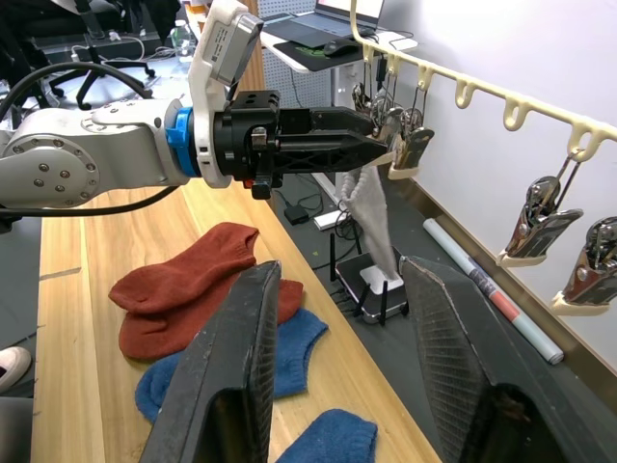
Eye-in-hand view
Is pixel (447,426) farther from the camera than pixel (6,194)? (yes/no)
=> no
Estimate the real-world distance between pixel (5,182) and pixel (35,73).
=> ~80 mm
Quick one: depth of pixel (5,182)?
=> ~239 mm
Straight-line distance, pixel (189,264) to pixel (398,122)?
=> ~286 mm
